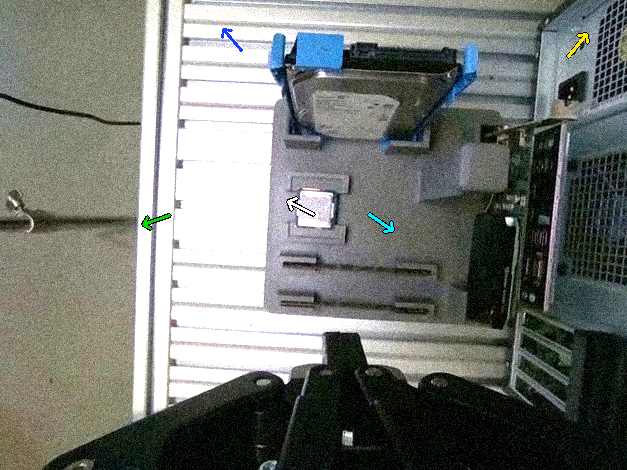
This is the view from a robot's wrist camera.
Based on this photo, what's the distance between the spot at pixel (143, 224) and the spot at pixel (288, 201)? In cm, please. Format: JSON {"estimate_cm": 14.6}
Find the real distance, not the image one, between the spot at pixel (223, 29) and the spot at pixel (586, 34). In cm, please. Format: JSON {"estimate_cm": 31.8}
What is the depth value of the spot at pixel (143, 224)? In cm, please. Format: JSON {"estimate_cm": 37.9}
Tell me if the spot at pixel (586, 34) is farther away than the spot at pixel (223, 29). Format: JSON {"estimate": false}
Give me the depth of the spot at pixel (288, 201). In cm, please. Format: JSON {"estimate_cm": 36.7}
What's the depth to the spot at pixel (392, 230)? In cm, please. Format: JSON {"estimate_cm": 36.9}
